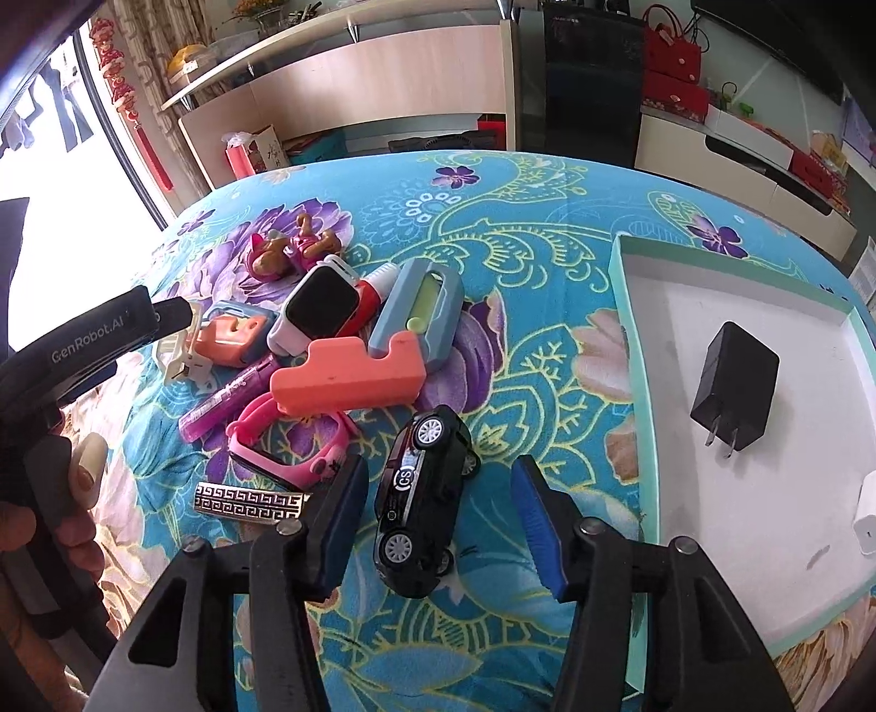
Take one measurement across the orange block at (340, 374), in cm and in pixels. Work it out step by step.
Actual span ≈ 6.8 cm
Edges: (270, 383), (424, 364)
Span in pixels = sqrt((424 - 270)^2 + (383 - 364)^2) = 155 px
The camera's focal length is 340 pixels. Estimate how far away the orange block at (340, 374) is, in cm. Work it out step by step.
Distance = focal length * actual span / span in pixels = 340 * 6.8 / 155 = 14.9 cm
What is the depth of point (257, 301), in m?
0.226
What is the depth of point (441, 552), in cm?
11.5
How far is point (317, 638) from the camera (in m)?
0.105
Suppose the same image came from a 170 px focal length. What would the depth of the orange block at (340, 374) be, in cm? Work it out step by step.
Distance = focal length * actual span / span in pixels = 170 * 6.8 / 155 = 7.5 cm
